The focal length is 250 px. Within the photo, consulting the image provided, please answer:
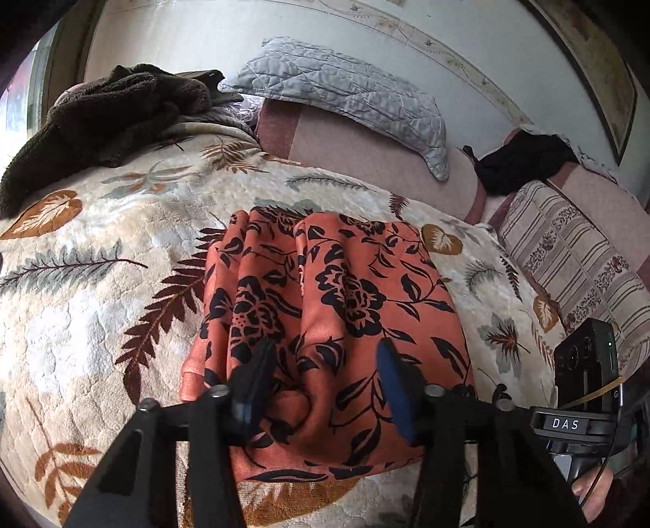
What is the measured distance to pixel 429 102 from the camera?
0.55m

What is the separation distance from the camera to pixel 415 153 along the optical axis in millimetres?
583

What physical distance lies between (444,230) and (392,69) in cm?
62.2

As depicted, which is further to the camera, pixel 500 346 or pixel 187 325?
pixel 500 346

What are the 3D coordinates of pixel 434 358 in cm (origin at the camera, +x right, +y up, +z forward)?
(8.7, -6.2, 17.5)

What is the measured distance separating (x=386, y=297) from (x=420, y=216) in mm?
422

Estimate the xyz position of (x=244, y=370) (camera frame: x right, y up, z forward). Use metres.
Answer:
(-0.030, -0.035, 0.088)

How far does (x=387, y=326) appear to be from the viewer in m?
0.19

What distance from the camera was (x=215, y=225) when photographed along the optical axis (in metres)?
0.27

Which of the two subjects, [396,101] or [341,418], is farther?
[396,101]

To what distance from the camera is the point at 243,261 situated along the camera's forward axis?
18.5cm

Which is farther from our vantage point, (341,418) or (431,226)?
(431,226)

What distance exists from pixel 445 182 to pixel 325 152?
1.227 feet

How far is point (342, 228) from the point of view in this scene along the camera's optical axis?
250 mm

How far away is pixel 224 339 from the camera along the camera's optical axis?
139mm

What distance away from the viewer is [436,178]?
24.79 inches

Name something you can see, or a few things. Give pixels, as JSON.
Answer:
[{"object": "cream leaf-patterned plush blanket", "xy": [101, 283]}]

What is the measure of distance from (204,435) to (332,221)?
0.741 ft
